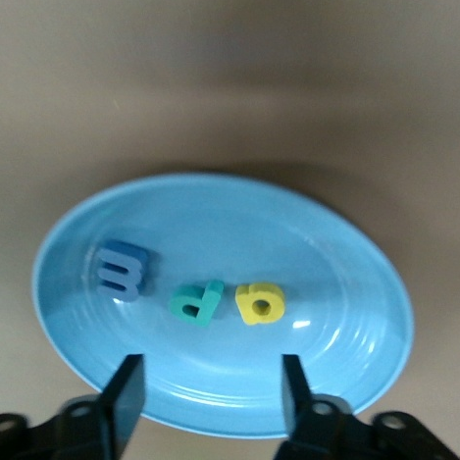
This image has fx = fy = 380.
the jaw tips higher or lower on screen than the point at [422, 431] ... higher
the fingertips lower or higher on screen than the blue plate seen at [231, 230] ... lower
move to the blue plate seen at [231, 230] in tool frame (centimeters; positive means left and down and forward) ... [-0.8, -6.0, +2.6]
